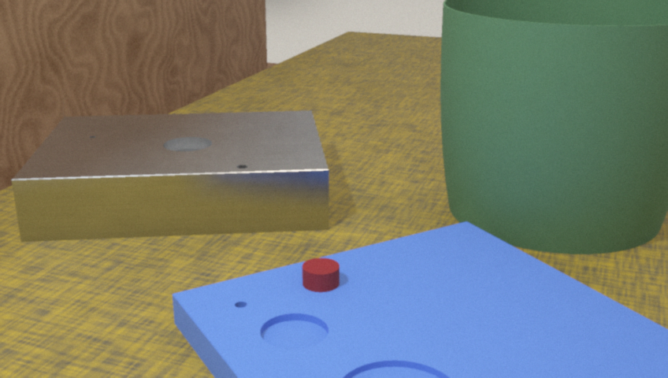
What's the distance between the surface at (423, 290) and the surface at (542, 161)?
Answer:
4.6 in
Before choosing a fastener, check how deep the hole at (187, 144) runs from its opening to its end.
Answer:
0.3 in
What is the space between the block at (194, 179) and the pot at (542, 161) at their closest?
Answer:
3.1 in
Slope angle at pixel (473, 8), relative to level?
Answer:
90 deg
